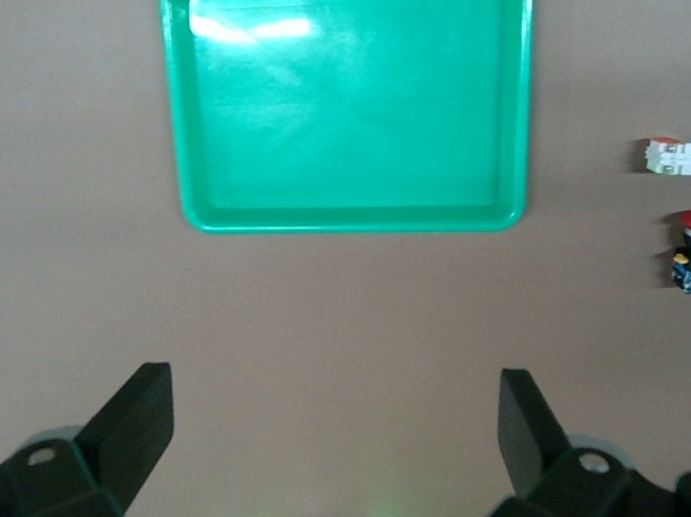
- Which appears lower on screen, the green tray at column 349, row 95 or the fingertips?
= the fingertips
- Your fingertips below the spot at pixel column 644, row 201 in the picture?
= yes
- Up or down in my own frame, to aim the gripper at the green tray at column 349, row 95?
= up
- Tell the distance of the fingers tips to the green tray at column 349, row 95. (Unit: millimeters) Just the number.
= 406
